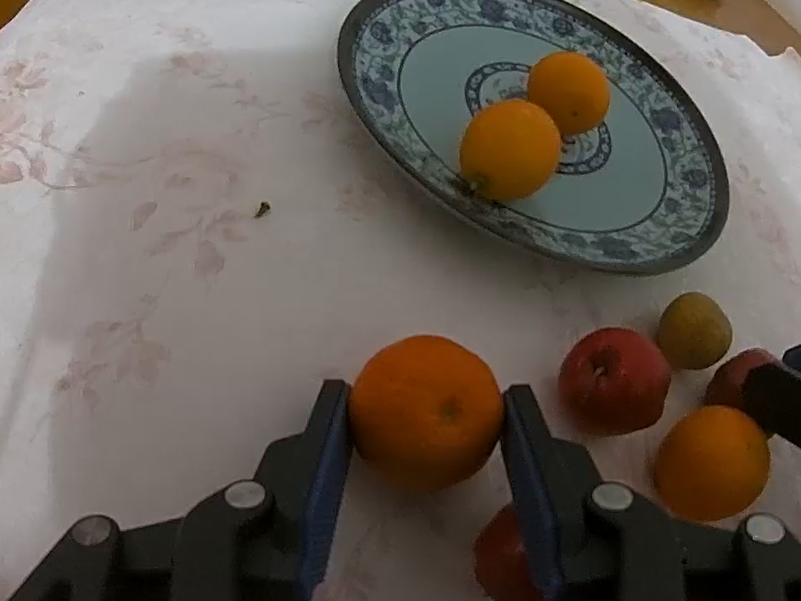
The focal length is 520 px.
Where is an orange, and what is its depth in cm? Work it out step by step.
Pixel: (428, 411)
Endpoints: (363, 367), (488, 458)
Size in the image = sqrt((488 - 363)**2 + (458 - 367)**2) = 155 px
Real size ~ 3.4 cm
Depth = focal length * real size / size in the image = 520 * 3.4 / 155 = 11.4 cm
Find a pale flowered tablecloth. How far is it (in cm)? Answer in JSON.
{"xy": [103, 210], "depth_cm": 13.9}
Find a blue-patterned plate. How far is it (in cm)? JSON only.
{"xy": [689, 158], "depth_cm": 21.5}
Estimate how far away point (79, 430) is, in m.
0.106
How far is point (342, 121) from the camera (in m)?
0.183
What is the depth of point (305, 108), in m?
0.182
